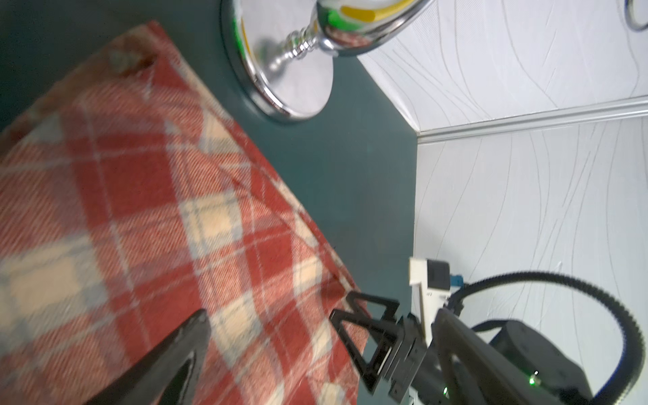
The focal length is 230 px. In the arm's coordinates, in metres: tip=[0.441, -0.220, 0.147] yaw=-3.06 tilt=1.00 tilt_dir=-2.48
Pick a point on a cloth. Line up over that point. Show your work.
Cloth: at (156, 224)
Where the gripper would land: (189, 269)
Error right in the picture: about -0.021 m
Error up in the picture: about 0.034 m
Picture right, in the arm's axes = (cos(yaw), sin(yaw)) = (cos(-3.06), sin(-3.06)) = (-0.997, -0.082)
Picture up, in the arm's axes = (-sin(yaw), cos(yaw)) = (0.082, -0.997)
Move = error right * picture right + error up * picture up = -0.021 * (-0.997, -0.082) + 0.034 * (0.082, -0.997) = (0.024, -0.032) m
Goal = tip + move = (0.441, -0.220) + (0.024, -0.032) = (0.465, -0.252) m
Distance to move = sqrt(0.024^2 + (-0.032)^2) = 0.040 m
Lined up already (within 0.02 m)? 0.040 >= 0.02, so no
